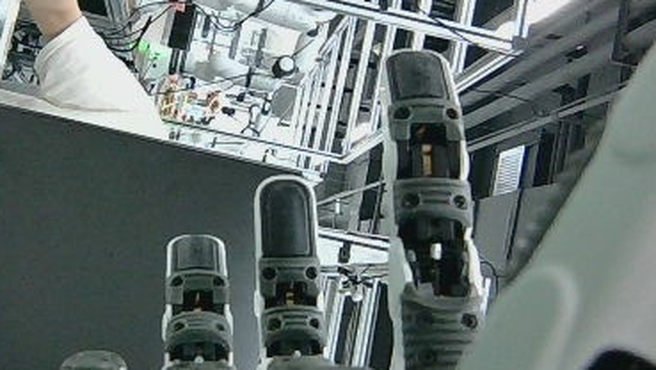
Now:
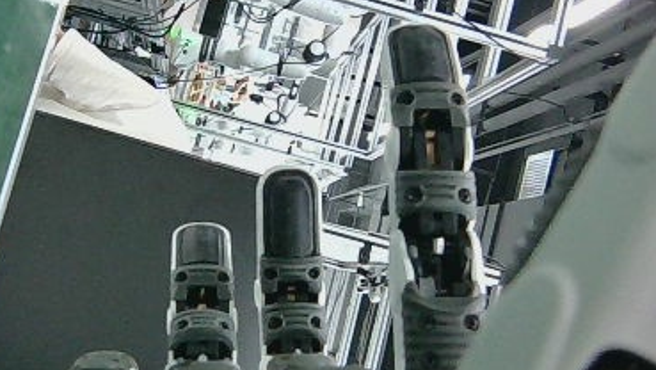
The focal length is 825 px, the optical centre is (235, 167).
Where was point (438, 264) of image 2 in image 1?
moved
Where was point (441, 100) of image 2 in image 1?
moved
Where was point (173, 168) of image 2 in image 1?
[147, 154]
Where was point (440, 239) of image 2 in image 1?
moved
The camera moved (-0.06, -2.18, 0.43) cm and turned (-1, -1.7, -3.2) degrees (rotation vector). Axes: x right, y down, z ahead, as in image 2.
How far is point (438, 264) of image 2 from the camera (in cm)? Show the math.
Same point in image 1: it moved, so can't triangulate
Estimated depth ≈ 17.2 cm
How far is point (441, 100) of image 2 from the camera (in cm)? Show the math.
Same point in image 1: it moved, so can't triangulate
Estimated depth ≈ 16.1 cm
